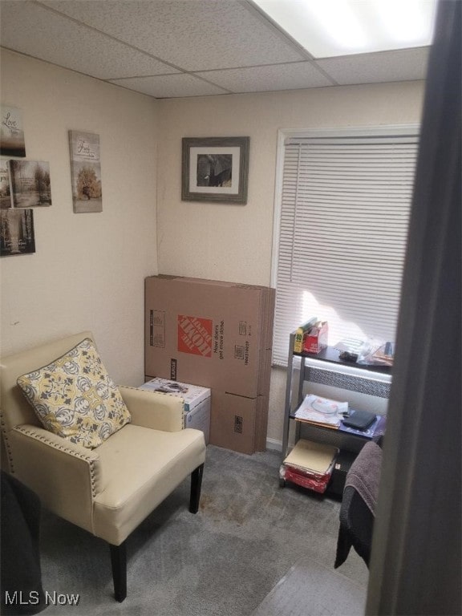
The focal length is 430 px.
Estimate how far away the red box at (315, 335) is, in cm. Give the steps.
Opposite edges: (316, 322), (316, 354)
Physical span: about 18.3 cm
Span in the image = 354 - 322 = 32 px
Distance = focal length * physical span / span in the image = 430 * 18.3 / 32 = 245.9 cm
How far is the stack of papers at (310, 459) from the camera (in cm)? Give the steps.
Opposite edges: (290, 452), (334, 463)
Physical span: about 27.1 cm
Span in the image = sqrt((334 - 290)^2 + (463 - 452)^2) = 45 px
Distance = focal length * physical span / span in the image = 430 * 27.1 / 45 = 259.0 cm
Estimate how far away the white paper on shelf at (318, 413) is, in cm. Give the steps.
Opposite edges: (298, 407), (343, 417)
Physical span: about 26.7 cm
Span in the image = sqrt((343 - 298)^2 + (417 - 407)^2) = 46 px
Distance = focal length * physical span / span in the image = 430 * 26.7 / 46 = 249.6 cm
